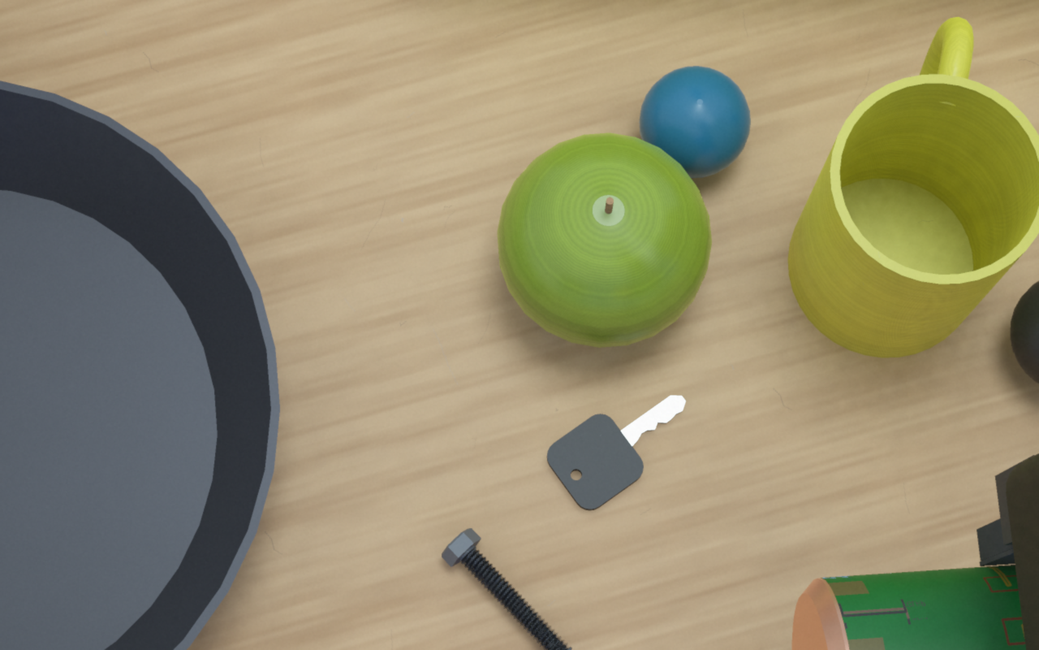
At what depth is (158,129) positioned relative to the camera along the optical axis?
27.98 inches

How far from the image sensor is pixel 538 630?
65.6 centimetres

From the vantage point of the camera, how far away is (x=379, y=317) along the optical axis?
0.693 metres

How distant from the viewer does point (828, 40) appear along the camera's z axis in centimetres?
72.0

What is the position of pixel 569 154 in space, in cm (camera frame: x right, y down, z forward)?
(1.7, -5.7, 64.5)

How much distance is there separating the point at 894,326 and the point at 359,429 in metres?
0.189

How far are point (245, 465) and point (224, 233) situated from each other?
0.259 ft

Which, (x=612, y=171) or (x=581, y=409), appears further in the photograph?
(x=581, y=409)

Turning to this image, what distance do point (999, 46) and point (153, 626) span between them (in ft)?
1.220

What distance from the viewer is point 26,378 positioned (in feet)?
2.241

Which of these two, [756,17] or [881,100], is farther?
[756,17]

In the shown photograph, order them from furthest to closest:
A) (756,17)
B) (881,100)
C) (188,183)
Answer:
(756,17), (188,183), (881,100)

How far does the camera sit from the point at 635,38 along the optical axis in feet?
2.362

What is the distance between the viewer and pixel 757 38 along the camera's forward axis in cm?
72.0

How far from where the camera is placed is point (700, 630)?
0.665 meters

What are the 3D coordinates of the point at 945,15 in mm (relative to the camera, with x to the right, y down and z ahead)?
(160, -116, 722)

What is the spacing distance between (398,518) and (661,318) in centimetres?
11.7
